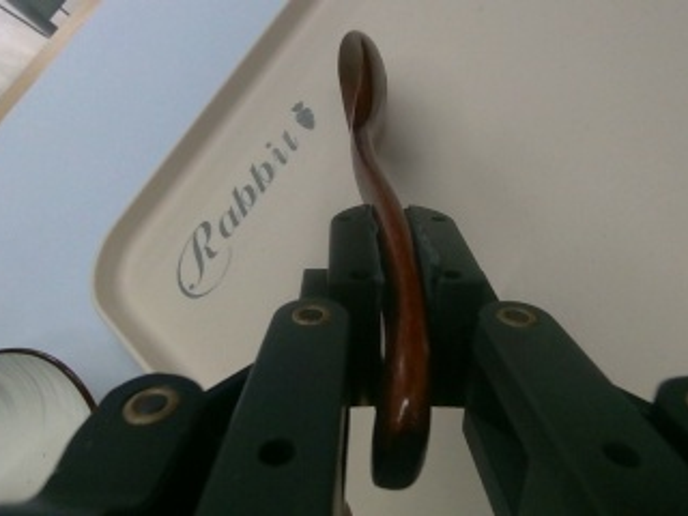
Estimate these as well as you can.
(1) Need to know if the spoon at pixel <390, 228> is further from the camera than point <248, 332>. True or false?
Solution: False.
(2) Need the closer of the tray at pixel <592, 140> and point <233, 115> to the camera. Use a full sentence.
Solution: Between the tray at pixel <592, 140> and point <233, 115>, the lens is nearest to the tray at pixel <592, 140>.
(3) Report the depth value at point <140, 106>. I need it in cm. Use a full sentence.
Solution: The distance from the camera to point <140, 106> comes out to 28.6 cm.
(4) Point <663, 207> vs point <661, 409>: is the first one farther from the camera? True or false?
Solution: True.
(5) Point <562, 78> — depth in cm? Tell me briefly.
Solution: The range from the camera to point <562, 78> is 16.9 cm.
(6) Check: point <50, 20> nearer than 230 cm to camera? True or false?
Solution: True.
